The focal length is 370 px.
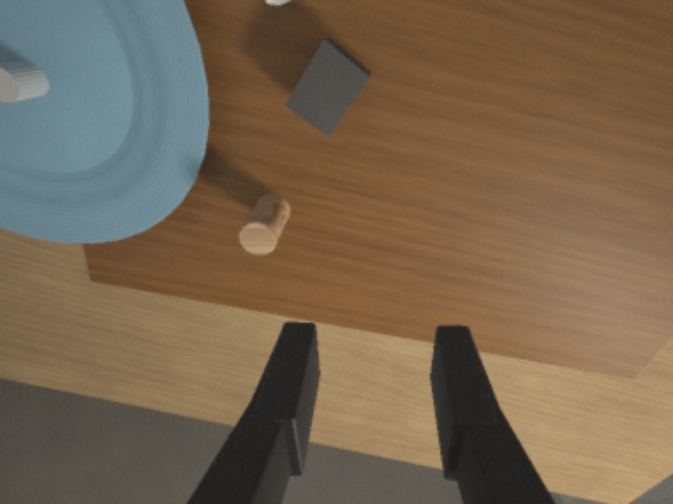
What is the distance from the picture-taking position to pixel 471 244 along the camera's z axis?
291 mm

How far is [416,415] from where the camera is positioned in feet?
1.351

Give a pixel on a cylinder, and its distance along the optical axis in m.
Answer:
[265, 224], 0.246 m

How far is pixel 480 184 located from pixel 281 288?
185 millimetres

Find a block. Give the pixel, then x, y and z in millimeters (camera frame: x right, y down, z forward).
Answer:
[328, 87], at (-3, -94, 217)

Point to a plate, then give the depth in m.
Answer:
(92, 59), 0.246 m

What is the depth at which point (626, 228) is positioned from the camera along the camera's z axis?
0.890 ft

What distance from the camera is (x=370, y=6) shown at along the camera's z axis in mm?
217

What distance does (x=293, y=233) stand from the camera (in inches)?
11.88

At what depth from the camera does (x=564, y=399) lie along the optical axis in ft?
1.245

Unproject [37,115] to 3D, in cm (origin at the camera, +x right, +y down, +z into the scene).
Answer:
(-19.5, -9.0, 26.8)

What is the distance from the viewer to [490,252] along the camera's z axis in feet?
0.964

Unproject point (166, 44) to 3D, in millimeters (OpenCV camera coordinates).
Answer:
(-97, -120, 229)

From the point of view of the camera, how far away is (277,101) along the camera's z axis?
250 millimetres

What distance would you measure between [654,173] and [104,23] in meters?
0.370

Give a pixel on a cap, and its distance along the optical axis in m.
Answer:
(14,81), 0.234 m
